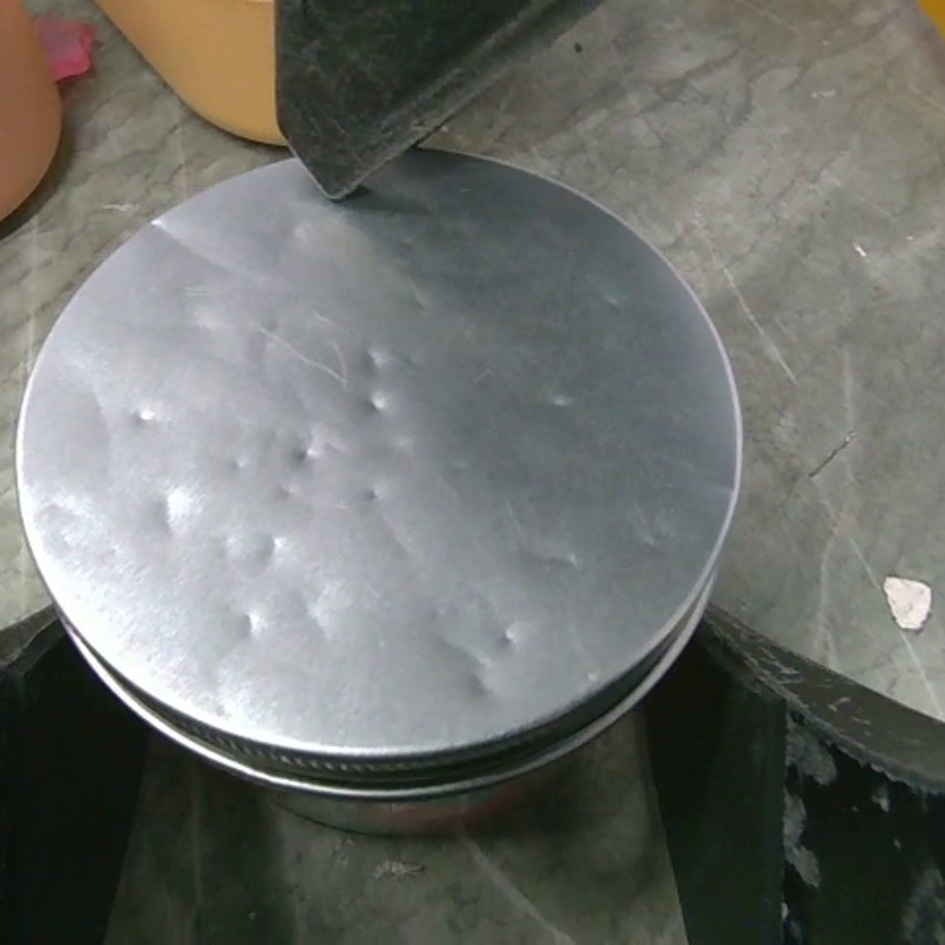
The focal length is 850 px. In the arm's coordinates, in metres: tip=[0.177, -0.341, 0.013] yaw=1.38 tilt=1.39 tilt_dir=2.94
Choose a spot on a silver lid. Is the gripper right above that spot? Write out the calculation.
Silver lid: pixel (382, 412)
Spot straight below the gripper: (405, 577)
Gap right in the picture: about -0.003 m
Gap up in the picture: about -0.005 m, after correcting for the viewing angle (in raw pixels, the point is above the landing spot)
Picture right, in the arm's axes = (cos(yaw), sin(yaw)) = (cos(1.38), sin(1.38)) = (0.190, 0.982)
Picture up, in the arm's axes = (-sin(yaw), cos(yaw)) = (-0.982, 0.190)
Move = gap right * picture right + gap up * picture up = -0.003 * (0.190, 0.982) + (-0.005) * (-0.982, 0.190) = (0.004, -0.004) m
Goal = tip + move = (0.177, -0.341) + (0.004, -0.004) = (0.181, -0.345) m
Length of the move = sqrt(0.004^2 + (-0.004)^2) = 0.006 m
Lined up (within 0.02 m)? 0.006 < 0.02, so yes
